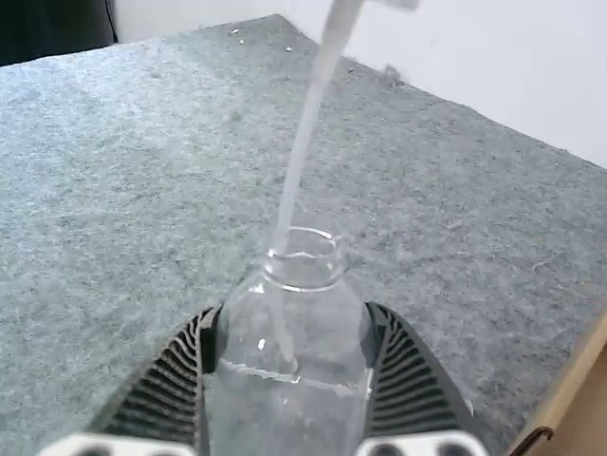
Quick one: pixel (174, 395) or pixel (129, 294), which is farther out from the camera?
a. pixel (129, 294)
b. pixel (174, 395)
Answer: a.
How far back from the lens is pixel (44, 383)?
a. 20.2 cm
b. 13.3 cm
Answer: a.
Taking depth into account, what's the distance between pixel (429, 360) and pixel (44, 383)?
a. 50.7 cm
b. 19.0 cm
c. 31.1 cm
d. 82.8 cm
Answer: b.
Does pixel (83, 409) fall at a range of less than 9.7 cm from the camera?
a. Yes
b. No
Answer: b.
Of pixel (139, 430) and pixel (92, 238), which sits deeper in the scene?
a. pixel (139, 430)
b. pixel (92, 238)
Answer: b.
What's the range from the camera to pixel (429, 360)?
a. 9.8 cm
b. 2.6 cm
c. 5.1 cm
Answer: a.
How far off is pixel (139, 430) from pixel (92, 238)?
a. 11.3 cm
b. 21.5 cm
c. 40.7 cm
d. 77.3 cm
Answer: b.
